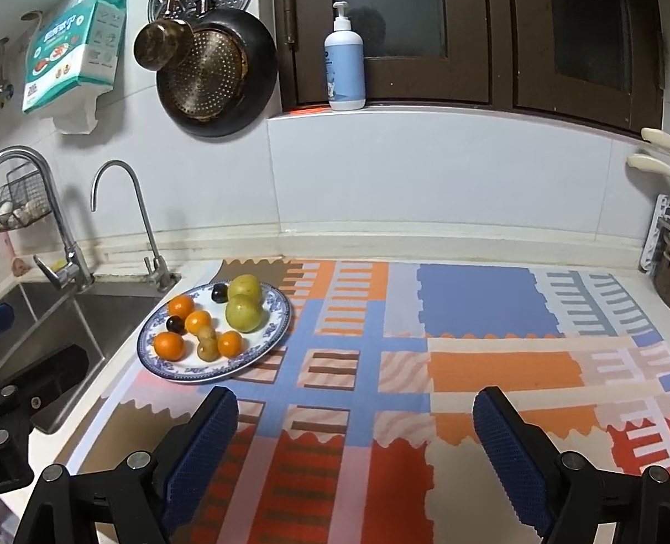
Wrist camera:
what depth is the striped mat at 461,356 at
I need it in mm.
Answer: The camera is 359 mm from the striped mat at 461,356.
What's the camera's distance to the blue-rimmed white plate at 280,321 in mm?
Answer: 425 mm from the camera.
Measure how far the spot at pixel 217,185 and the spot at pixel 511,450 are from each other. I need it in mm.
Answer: About 607 mm apart.
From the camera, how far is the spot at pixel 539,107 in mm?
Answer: Estimated at 469 mm.
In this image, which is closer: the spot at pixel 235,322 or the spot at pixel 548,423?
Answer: Pretty sure it's the spot at pixel 548,423.
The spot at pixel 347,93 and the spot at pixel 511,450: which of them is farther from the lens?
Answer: Probably the spot at pixel 347,93.
